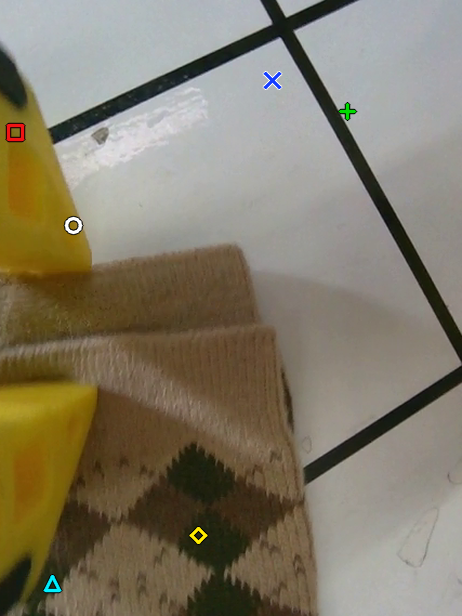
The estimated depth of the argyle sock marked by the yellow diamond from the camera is 91 mm.
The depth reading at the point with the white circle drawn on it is 81 mm.
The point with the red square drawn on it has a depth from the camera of 62 mm.
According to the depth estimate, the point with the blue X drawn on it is 110 mm from the camera.
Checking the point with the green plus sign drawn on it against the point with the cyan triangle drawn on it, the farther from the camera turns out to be the point with the green plus sign drawn on it.
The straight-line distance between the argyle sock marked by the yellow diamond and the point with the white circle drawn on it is 70 mm.
